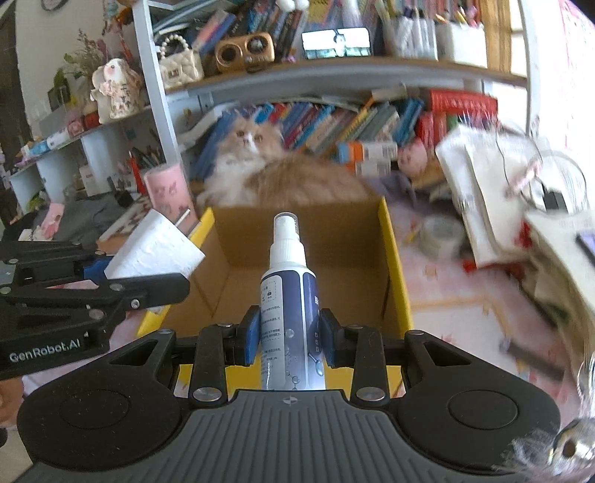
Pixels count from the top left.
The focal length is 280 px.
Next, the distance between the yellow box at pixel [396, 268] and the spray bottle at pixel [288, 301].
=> 0.152 meters
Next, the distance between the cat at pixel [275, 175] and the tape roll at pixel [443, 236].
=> 0.319 meters
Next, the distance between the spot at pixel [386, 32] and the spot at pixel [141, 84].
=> 0.669 meters
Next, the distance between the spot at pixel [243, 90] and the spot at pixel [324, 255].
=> 0.664 meters
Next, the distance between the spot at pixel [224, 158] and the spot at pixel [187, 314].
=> 0.386 meters
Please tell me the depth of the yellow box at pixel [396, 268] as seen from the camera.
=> 0.243 meters
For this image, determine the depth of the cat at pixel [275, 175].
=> 0.505 meters
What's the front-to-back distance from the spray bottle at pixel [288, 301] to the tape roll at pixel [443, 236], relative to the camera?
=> 0.289 meters
